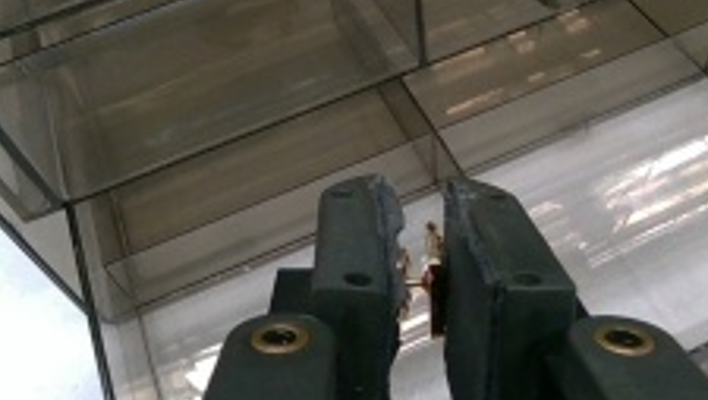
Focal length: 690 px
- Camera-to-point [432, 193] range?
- 15.6 centimeters
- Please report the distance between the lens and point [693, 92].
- 16.4 centimeters
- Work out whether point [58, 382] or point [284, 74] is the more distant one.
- point [58, 382]
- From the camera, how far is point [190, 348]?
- 14.3 centimeters
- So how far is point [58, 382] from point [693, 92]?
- 15.9 centimeters
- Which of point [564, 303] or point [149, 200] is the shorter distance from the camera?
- point [564, 303]
